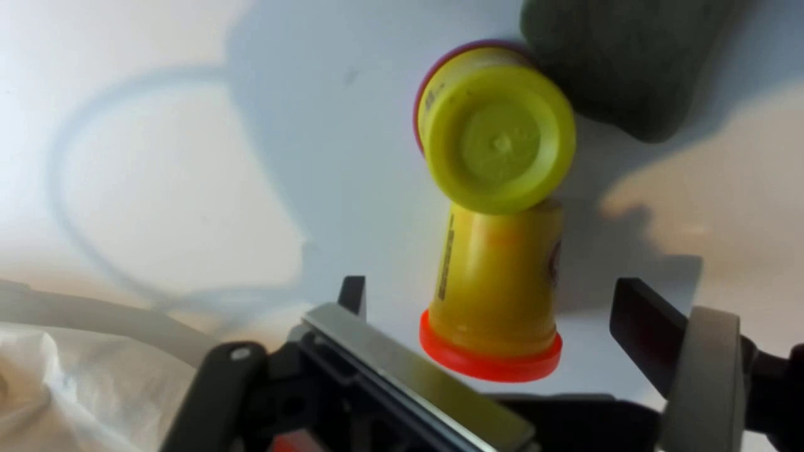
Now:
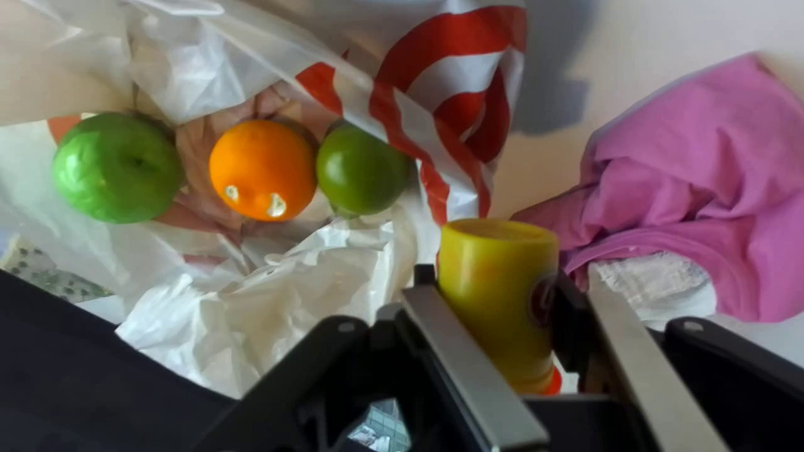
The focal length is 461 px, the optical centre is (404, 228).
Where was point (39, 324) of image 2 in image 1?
out of view
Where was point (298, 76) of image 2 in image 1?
out of view
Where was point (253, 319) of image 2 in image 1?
out of view
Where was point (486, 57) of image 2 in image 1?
out of view
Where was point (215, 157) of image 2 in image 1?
out of view
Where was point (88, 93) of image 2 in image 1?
out of view
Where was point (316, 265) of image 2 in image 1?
out of view
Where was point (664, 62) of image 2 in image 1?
out of view
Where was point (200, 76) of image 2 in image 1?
out of view
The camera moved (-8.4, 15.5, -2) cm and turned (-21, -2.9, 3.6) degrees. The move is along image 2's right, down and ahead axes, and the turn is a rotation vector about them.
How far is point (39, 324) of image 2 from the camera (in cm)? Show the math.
Match in image 1: out of view, so can't triangulate
Depth by eye ≈ 83.4 cm
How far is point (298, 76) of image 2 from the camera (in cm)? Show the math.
Match in image 1: out of view, so can't triangulate
Depth by eye ≈ 22.8 cm
